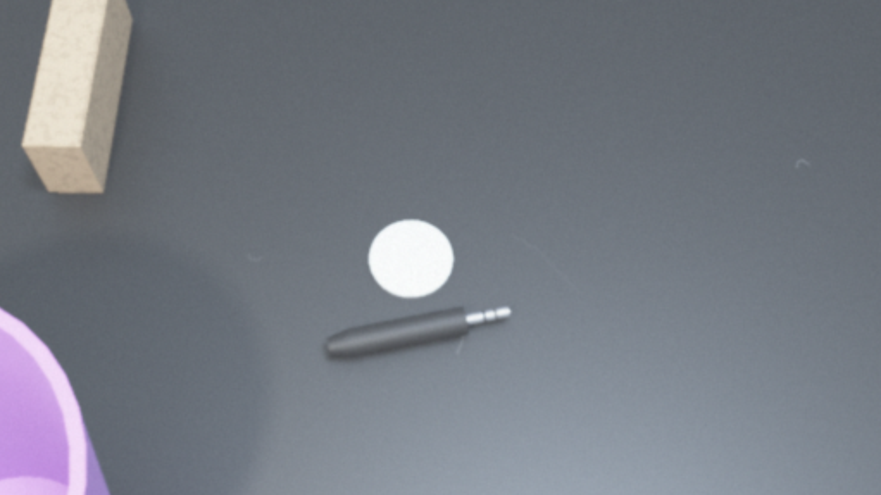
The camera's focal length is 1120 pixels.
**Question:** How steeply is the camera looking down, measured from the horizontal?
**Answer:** 65°.

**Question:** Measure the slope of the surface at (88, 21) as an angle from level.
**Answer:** 0°.

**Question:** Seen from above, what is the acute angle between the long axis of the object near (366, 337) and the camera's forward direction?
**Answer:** 73°.

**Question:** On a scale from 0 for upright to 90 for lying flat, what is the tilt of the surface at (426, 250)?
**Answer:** 90°.

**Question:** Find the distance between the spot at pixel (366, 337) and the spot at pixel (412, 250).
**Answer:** 35 millimetres.

